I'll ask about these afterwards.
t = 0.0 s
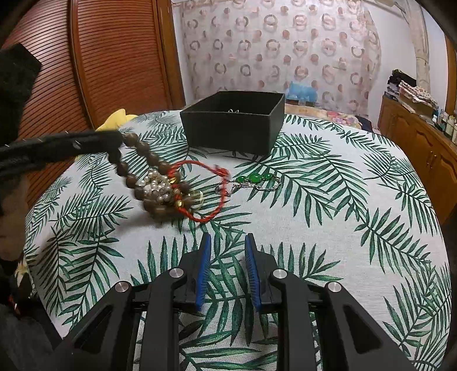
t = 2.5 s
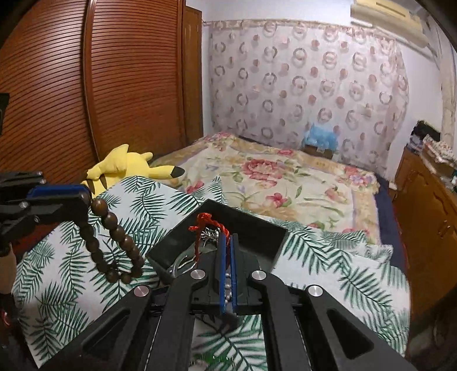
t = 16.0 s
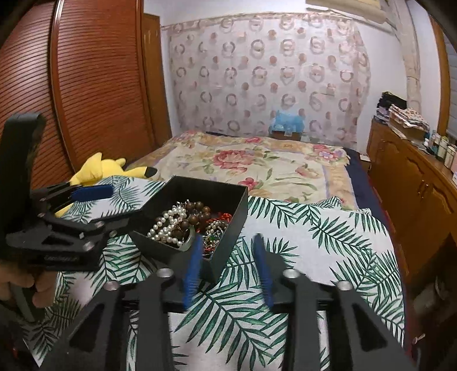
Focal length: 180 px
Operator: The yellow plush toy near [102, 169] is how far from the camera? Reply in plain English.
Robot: 642 mm, roughly.
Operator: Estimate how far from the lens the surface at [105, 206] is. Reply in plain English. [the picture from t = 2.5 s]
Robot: 107 mm or so.
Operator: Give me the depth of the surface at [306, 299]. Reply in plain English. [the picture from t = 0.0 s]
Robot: The depth is 59 mm.
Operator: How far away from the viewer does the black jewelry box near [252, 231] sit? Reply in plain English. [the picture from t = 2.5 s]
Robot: It's 242 mm away.
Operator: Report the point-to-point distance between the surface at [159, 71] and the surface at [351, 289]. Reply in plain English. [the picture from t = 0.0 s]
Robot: approx 1537 mm
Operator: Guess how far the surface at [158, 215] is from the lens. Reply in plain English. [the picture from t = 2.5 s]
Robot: It's 322 mm away.
